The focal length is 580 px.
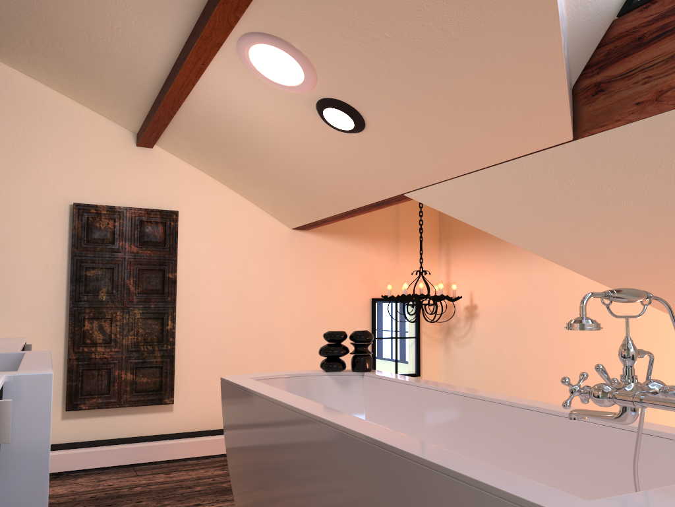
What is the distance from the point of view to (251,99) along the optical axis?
9.21ft

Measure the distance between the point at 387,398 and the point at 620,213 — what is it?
4.13 ft

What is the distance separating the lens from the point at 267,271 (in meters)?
4.24

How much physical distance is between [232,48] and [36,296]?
2075 mm

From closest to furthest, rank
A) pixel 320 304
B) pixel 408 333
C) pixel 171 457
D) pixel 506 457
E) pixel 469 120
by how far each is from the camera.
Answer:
pixel 506 457 < pixel 469 120 < pixel 171 457 < pixel 320 304 < pixel 408 333

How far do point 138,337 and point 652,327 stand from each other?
3.05 metres

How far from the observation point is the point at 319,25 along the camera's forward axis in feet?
6.89

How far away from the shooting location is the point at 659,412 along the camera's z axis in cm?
314

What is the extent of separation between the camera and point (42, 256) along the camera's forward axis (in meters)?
3.59

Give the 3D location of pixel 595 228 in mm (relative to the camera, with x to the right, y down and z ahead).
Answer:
(970, -181, 2195)

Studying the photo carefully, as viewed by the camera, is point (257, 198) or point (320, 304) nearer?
point (257, 198)

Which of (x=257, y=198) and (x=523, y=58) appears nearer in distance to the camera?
(x=523, y=58)

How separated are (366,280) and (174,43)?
2.45 meters

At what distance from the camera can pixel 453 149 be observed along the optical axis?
7.95 ft

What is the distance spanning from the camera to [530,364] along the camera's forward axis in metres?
3.97

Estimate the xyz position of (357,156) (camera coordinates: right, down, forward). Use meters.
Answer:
(0.10, -0.59, 2.86)

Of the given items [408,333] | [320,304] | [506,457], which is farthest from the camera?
[408,333]

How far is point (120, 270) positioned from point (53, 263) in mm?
393

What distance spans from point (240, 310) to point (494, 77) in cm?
265

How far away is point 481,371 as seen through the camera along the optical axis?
4.42 metres

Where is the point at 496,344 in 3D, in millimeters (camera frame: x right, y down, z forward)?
(1162, 498, 4282)

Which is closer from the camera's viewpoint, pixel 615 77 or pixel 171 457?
pixel 615 77

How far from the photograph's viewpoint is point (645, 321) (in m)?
3.22
